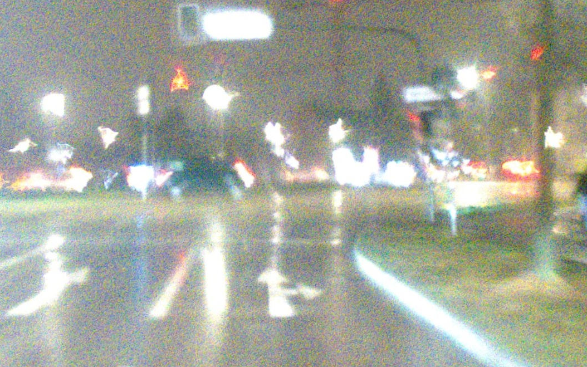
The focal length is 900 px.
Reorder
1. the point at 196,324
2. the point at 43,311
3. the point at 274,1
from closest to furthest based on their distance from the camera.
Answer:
the point at 196,324, the point at 43,311, the point at 274,1

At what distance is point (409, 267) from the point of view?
1341cm

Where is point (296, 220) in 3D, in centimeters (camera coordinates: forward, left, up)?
(2628, -6, -104)

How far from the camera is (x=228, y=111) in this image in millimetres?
26250

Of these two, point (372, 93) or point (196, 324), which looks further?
point (372, 93)

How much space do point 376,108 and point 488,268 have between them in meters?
14.0

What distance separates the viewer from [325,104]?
26.3m

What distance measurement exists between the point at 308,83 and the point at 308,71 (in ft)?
1.13

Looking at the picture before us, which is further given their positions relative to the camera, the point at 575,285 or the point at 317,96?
the point at 317,96

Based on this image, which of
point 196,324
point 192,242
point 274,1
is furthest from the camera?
point 274,1

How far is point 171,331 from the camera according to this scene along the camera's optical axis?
8973 mm

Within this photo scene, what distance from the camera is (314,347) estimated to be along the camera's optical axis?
8.23 metres

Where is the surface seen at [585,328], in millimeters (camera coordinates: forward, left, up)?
(8073, -2581, -1226)

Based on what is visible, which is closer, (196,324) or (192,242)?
(196,324)

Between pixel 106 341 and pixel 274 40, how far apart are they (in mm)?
18664

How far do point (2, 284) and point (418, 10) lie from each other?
16.8 metres

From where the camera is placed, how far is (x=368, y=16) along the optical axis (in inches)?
1028

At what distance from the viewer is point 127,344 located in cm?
828

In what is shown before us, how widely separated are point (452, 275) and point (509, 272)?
77cm

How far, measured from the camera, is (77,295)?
11.7m

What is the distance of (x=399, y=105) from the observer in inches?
1039

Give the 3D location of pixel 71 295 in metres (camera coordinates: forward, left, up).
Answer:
(11.49, 2.86, -1.38)

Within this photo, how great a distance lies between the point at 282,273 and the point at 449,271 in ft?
8.59
